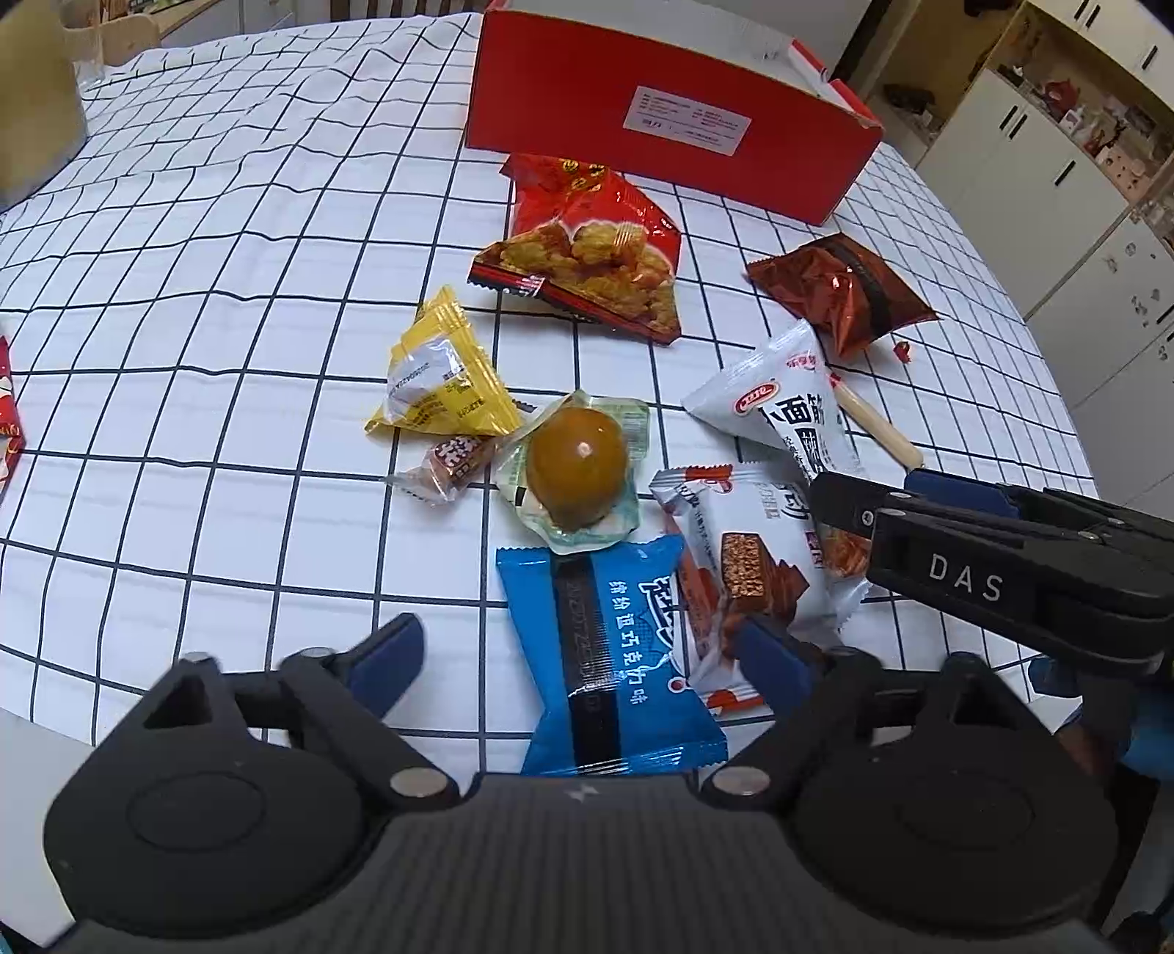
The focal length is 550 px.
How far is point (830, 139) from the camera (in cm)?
29.3
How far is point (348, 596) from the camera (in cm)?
18.0
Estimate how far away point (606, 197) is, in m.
0.225
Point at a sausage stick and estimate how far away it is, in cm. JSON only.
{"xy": [858, 409], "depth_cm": 27.4}
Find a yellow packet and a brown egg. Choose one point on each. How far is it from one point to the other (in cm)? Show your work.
Yellow packet: pixel (446, 385), depth ≈ 18.8 cm
Brown egg: pixel (577, 459), depth ≈ 19.4 cm
Gap across the image ≈ 5.3 cm
Depth gap = 19.4 − 18.8 = 0.6 cm
Straight-line distance = √(gap across the image² + depth gap²) = √(5.3² + 0.6²) = 5.3 cm
